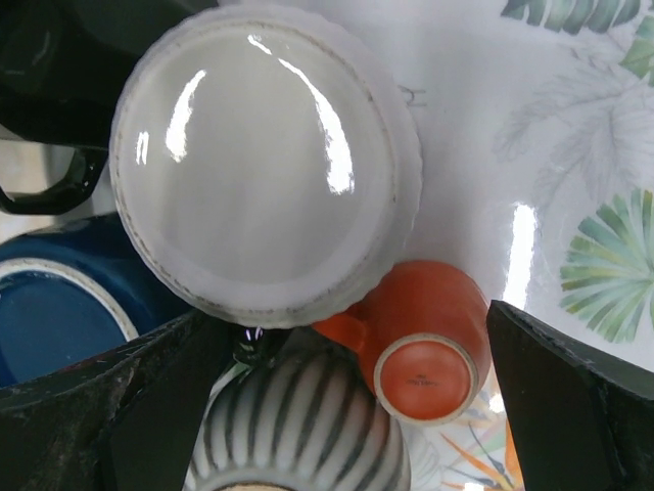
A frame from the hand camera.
Query: Side offset from my fingertips to the blue mug seen at x=61, y=297? Give it in millimeters. Tell me briefly.
Result: Something like 92 millimeters to the left.
